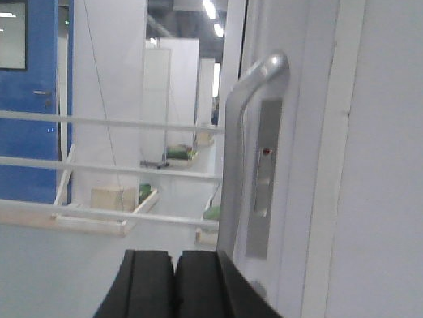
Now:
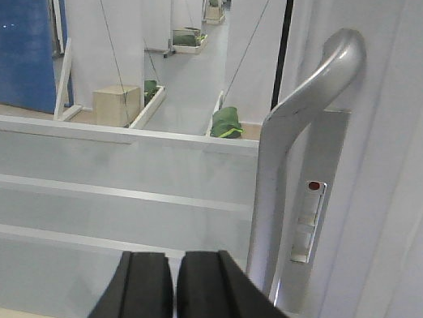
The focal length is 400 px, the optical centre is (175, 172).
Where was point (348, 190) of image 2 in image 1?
[288, 154]
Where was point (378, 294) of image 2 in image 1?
[322, 242]
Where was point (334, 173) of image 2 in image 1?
[277, 142]
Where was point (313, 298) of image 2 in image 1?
[274, 246]
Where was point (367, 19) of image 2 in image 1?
[285, 43]
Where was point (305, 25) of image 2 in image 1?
[251, 50]
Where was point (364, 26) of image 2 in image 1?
[283, 47]
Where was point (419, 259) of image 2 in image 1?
[346, 209]
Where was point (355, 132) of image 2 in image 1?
[287, 113]
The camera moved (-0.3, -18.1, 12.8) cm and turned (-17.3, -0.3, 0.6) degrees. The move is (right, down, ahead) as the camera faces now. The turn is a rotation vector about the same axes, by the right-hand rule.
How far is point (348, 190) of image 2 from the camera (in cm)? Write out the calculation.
In image 1: (288, 154)
Lens distortion: small
With the camera's turn undone = (288, 154) rotated by (17.3, 0.3, -0.6) degrees = (297, 26)
Parallax in y = 26 - 190 = -164 px
Pixels from centre = 26 - 172 = -146 px
Depth = (focal length * move down - pixels from centre * move ahead) / parallax = (400 * (-18.1) - (-146) * 12.8) / (-164) = (-7240 - (-1868.8)) / (-164) = -5371.2 / (-164) = 32.8 cm
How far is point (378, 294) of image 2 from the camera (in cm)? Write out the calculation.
In image 1: (322, 242)
Lens distortion: small
With the camera's turn undone = (322, 242) rotated by (17.3, 0.3, -0.6) degrees = (324, 119)
Parallax in y = 119 - 294 = -175 px
Pixels from centre = 119 - 172 = -53 px
Depth = (focal length * move down - pixels from centre * move ahead) / parallax = (400 * (-18.1) - (-53) * 12.8) / (-175) = (-7240 - (-678.4)) / (-175) = -6561.6 / (-175) = 37.5 cm
